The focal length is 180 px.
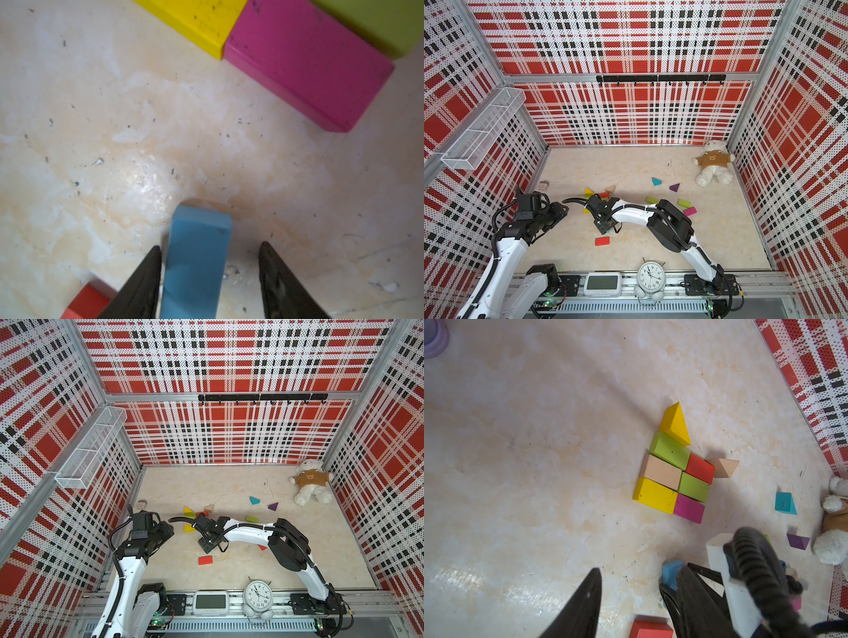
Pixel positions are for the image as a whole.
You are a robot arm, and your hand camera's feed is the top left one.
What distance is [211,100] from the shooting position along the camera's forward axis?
3.41 inches

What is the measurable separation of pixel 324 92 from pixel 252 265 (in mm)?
86

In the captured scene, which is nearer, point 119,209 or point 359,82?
point 359,82

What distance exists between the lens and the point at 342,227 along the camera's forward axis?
0.313 ft

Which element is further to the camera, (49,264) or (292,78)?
(49,264)

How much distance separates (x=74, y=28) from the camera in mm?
83

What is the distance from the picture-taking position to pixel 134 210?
3.80 inches

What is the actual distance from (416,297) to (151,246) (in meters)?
0.144

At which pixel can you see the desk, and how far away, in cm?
(87,138), 9.1 cm

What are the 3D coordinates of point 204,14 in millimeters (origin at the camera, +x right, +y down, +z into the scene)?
(-3, -52, 68)

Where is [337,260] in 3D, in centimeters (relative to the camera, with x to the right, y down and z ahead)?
(6.6, 5.0, 9.8)

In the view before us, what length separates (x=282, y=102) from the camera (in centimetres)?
8.6

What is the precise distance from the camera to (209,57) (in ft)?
0.275

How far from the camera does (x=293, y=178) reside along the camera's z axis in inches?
3.62

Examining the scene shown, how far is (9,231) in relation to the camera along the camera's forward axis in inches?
3.94

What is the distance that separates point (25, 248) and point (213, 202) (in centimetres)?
11.5

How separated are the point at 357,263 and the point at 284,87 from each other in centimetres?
9.5

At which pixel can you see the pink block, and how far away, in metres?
(307, 63), 0.070 metres

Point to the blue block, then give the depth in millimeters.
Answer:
[197,259], 84 millimeters
